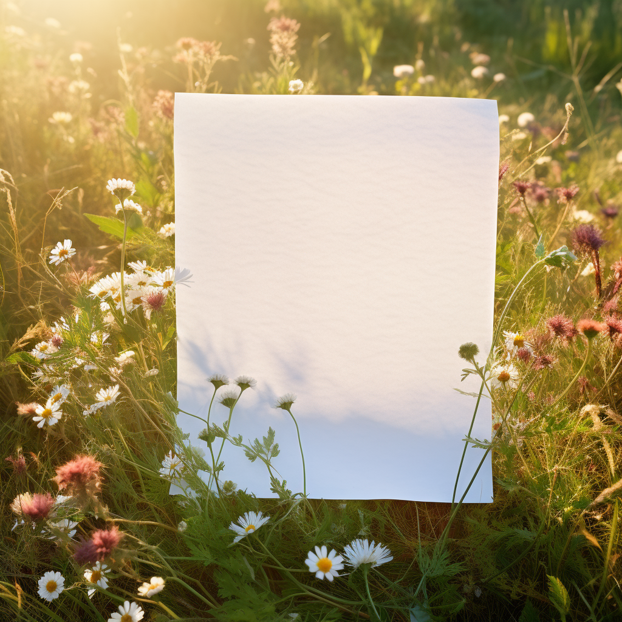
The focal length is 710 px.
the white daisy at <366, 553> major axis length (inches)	1.3
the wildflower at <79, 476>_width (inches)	1.1
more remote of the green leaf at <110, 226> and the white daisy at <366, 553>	green leaf
